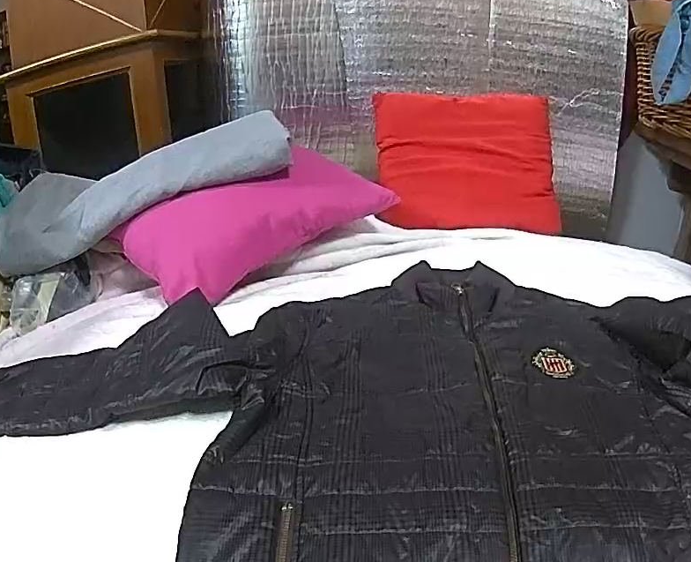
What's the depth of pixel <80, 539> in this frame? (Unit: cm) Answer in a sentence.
Pixel <80, 539> sits about 37.8 cm away.
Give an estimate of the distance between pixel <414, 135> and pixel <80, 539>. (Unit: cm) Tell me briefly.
Close to 107.3 cm.
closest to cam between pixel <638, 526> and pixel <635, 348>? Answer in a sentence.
Pretty sure it's pixel <638, 526>.
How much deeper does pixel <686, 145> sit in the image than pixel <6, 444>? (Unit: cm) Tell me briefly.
Looks like 45.3 cm.
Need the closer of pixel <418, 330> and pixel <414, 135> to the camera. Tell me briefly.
Pixel <418, 330>, it seems.
